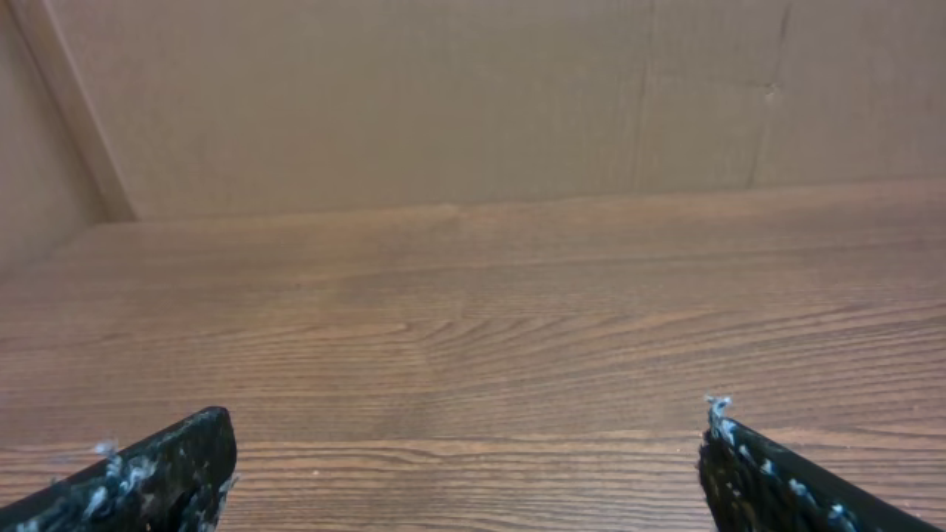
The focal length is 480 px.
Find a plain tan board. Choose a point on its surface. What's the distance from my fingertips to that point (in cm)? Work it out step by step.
Where the fingertips would meet: at (471, 437), depth ~ 9.5 cm
Plain tan board: at (281, 105), depth ~ 57.6 cm
Forward = object depth - fingertip depth = 57.6 - 9.5 = 48.1 cm
Right of the fingertips ~ -23.3 cm
Down from the fingertips ~ -22.8 cm
Distance = sqrt(forward**2 + right**2 + down**2) = sqrt(48.1**2 + (-23.3)**2 + (-22.8)**2) = 58.1 cm
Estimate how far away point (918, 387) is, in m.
0.306
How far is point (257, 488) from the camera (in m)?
0.278
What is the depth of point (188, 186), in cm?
63.3
